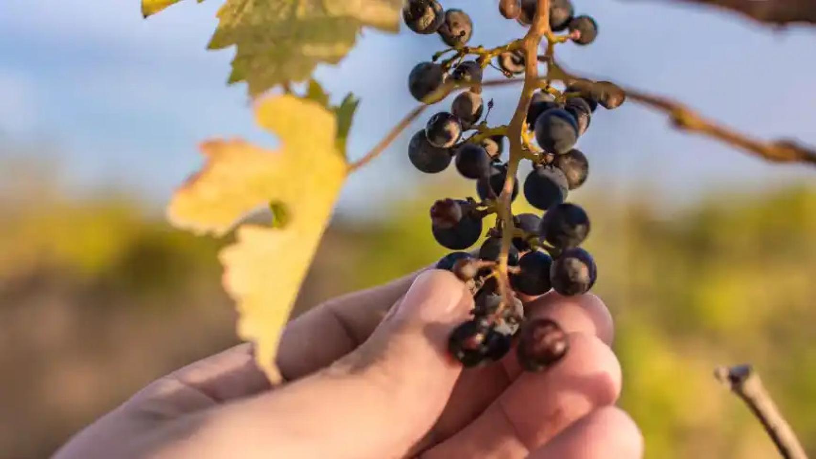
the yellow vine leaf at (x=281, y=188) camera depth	34.0 cm
